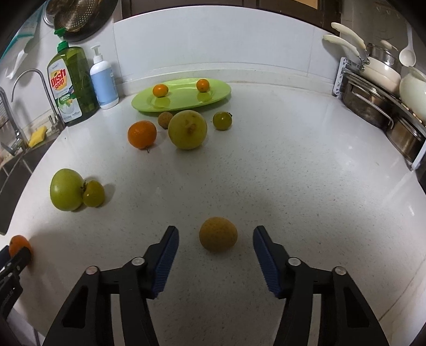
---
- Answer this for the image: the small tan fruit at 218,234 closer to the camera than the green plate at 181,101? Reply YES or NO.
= YES
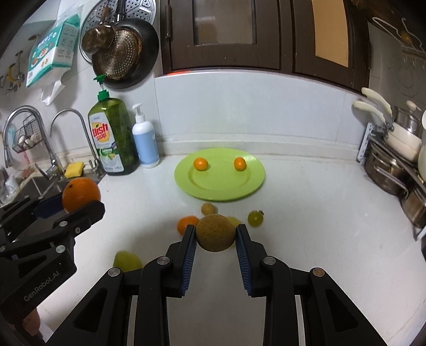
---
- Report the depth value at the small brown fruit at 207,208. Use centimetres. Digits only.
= 30.1
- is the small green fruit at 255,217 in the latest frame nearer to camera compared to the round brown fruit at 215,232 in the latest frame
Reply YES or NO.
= NO
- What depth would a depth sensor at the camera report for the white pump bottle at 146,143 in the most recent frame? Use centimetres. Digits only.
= 42.0
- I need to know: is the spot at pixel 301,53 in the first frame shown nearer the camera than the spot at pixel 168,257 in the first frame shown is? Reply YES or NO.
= NO
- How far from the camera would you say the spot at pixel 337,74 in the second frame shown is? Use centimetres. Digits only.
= 38.4
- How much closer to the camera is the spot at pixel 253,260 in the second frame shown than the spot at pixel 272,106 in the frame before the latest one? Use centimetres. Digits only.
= 24.4
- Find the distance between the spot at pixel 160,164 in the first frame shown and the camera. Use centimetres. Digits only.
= 19.8
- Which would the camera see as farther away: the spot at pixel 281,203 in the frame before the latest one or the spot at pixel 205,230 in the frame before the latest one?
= spot at pixel 281,203 in the frame before the latest one
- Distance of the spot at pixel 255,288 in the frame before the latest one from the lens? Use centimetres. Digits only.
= 10.1
